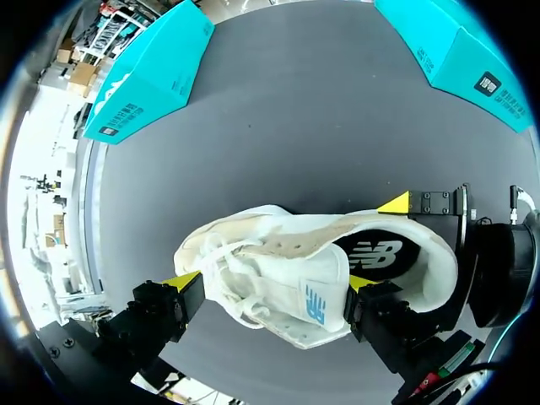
How much distance lies between the surface at <218, 67> and the surface at <198, 212>, point to point? Answer: 27.6 centimetres
Where along the depth axis is the surface at <125, 195>, counting from the camera? Answer: 34.2 centimetres
As seen in the photo, which lies farther from the camera: the surface at <238, 140> or the surface at <337, 97>? Answer: the surface at <238, 140>
